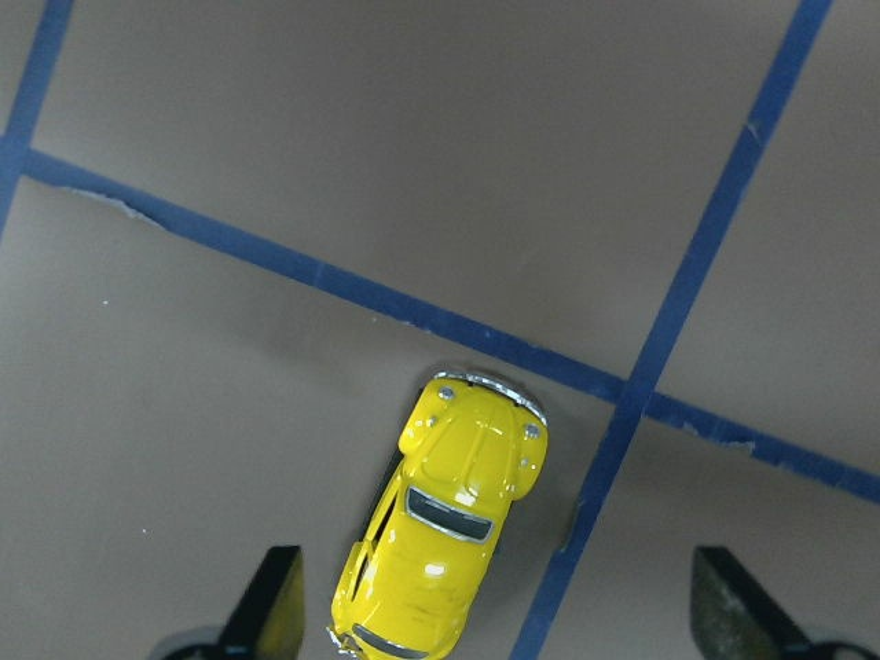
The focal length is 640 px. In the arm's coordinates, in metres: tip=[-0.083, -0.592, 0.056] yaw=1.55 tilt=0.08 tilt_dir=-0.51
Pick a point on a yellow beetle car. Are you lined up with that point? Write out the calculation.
Yellow beetle car: pixel (472, 443)
Going straight down, the gripper lands at: (488, 501)
Error right in the image ≈ -0.005 m
Error up in the image ≈ 0.017 m
Image right, in the arm's axes = (cos(yaw), sin(yaw)) = (cos(1.55), sin(1.55)) = (0.021, 1.000)
Image up, in the arm's axes = (-sin(yaw), cos(yaw)) = (-1.000, 0.021)
Move = error right * image right + error up * image up = -0.005 * (0.021, 1.000) + 0.017 * (-1.000, 0.021) = (-0.017, -0.005) m
Target = tip + move = (-0.083, -0.592) + (-0.017, -0.005) = (-0.100, -0.597) m
Length of the move = sqrt((-0.017)^2 + (-0.005)^2) = 0.018 m
Lined up (within 0.02 m)? 0.018 < 0.02, so yes
